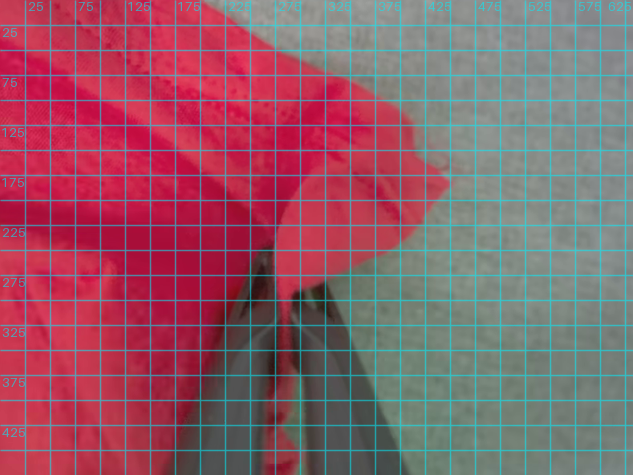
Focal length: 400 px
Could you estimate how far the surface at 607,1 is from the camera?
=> roughly 0.105 meters
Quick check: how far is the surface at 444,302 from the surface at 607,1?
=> roughly 0.089 meters
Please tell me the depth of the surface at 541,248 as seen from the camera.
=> roughly 0.105 meters
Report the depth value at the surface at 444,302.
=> roughly 0.101 meters
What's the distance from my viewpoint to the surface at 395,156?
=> roughly 0.095 meters
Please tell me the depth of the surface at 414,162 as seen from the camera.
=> roughly 0.096 meters
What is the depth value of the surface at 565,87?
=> roughly 0.103 meters
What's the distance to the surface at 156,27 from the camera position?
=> roughly 0.090 meters
